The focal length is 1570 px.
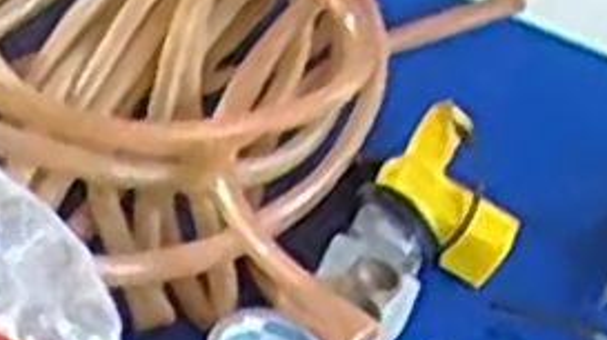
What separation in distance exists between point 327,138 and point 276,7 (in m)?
0.185

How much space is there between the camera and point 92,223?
125.9cm

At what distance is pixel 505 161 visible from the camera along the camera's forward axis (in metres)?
1.413

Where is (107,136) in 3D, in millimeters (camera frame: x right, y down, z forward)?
(-157, -27, 1259)

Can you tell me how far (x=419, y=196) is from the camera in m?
1.324

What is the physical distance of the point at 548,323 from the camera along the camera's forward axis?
4.283ft

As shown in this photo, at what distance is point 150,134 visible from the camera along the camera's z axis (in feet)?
4.149

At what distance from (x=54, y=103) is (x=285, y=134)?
0.677 ft

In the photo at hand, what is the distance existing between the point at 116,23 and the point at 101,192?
16.3cm

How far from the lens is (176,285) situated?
1.231 meters

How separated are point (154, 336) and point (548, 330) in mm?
328

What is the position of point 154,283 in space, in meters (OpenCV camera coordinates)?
(-0.116, 0.089, 1.222)

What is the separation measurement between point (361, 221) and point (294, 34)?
27.3cm

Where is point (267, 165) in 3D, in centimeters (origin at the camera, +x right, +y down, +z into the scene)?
(-2.9, -0.4, 129.5)

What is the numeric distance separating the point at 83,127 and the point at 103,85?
0.066m

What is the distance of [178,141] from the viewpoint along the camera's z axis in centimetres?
126.3

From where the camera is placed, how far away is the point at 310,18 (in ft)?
4.968

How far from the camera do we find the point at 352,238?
1277 mm
